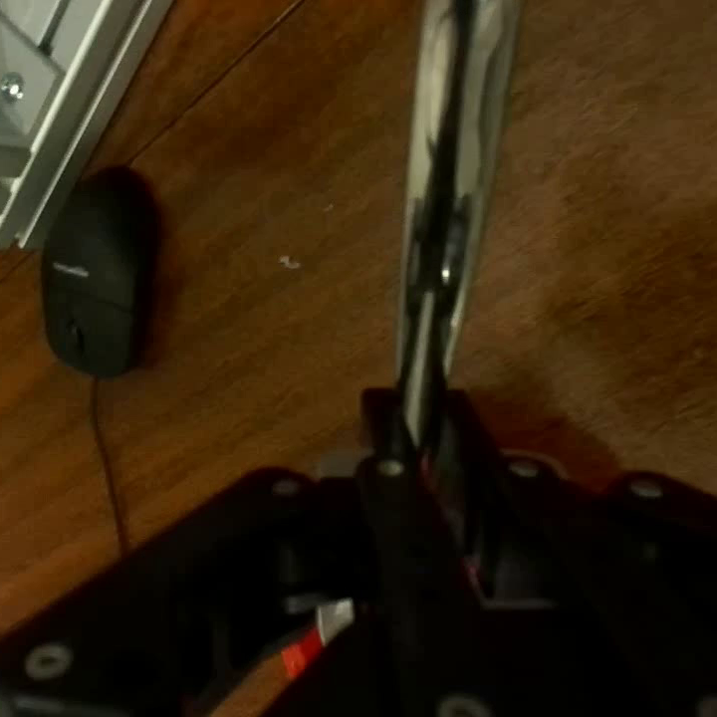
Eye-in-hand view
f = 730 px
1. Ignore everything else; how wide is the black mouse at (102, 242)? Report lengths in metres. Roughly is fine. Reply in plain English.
Side to side, the width of the black mouse at (102, 242) is about 0.05 metres.
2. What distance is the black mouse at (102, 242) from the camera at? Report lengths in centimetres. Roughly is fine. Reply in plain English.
From where the picture was taken, the black mouse at (102, 242) is about 35 centimetres away.
